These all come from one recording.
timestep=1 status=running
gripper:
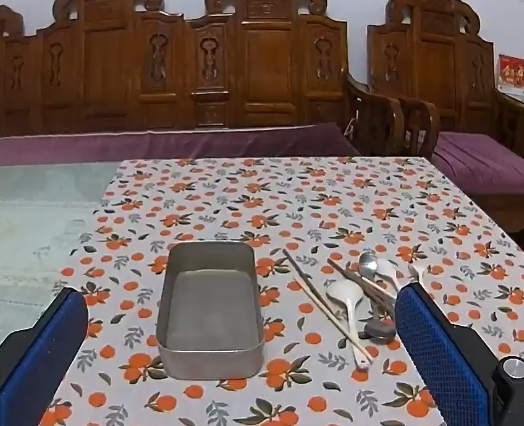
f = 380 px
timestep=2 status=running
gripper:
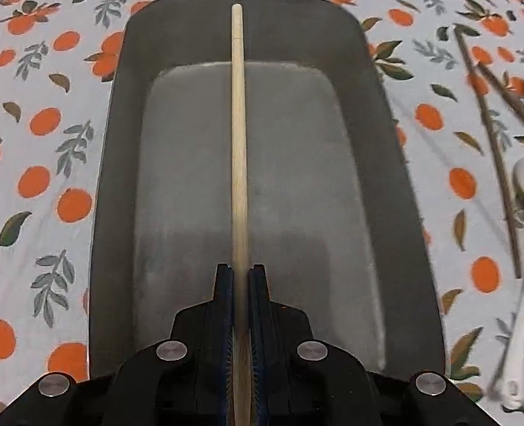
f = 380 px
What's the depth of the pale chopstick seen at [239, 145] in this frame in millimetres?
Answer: 141
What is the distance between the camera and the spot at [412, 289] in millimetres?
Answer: 146
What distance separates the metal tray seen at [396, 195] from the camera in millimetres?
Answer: 157
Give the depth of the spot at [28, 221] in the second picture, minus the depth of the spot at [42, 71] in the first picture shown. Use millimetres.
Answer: -1259
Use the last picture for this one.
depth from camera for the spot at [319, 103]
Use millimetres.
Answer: 219
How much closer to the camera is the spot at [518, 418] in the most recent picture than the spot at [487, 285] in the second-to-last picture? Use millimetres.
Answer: 398
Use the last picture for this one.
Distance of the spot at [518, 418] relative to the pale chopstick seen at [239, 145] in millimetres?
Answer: 212
